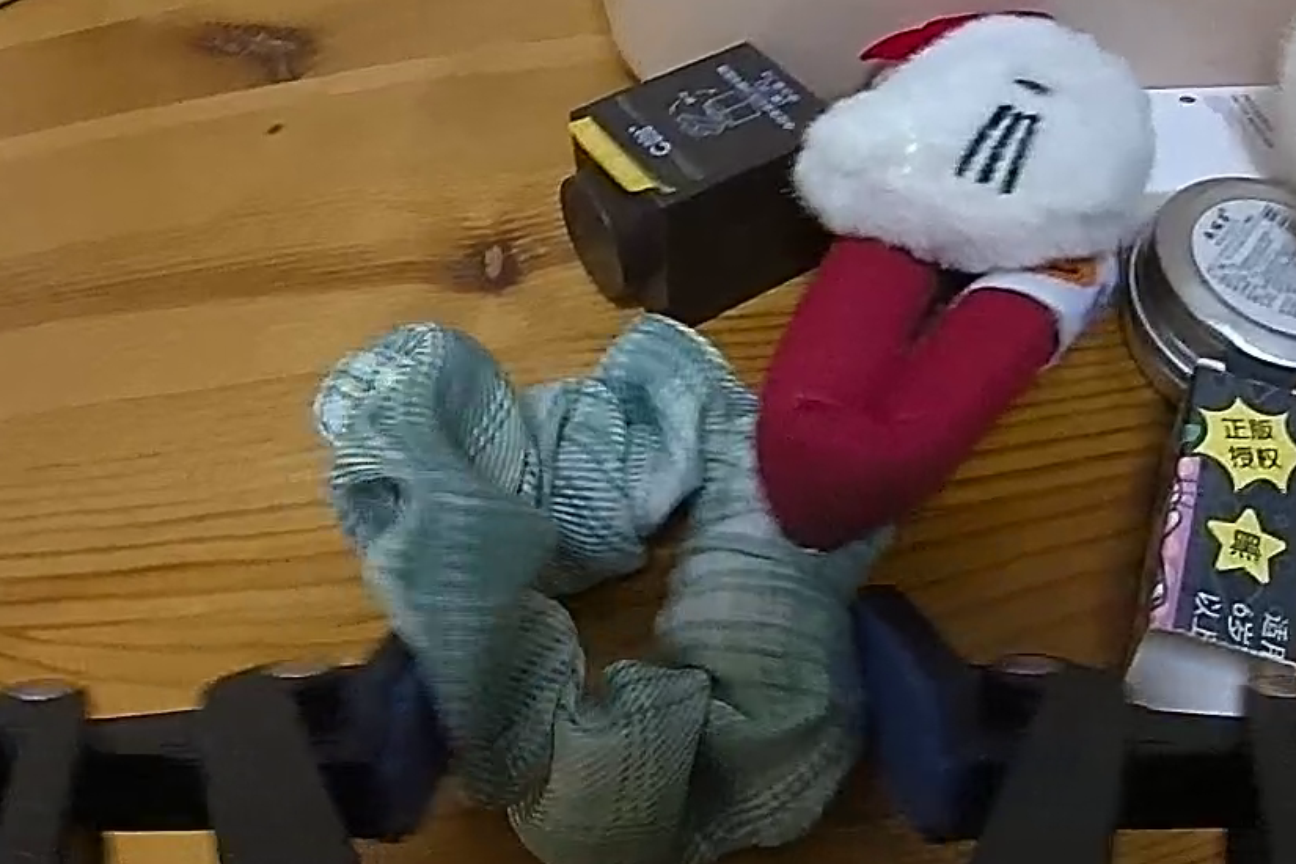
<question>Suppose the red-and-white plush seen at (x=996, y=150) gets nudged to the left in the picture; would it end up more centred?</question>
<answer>Yes.</answer>
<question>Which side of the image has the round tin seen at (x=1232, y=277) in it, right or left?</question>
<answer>Right.</answer>
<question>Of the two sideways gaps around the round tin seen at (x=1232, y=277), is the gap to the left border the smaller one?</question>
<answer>No.</answer>
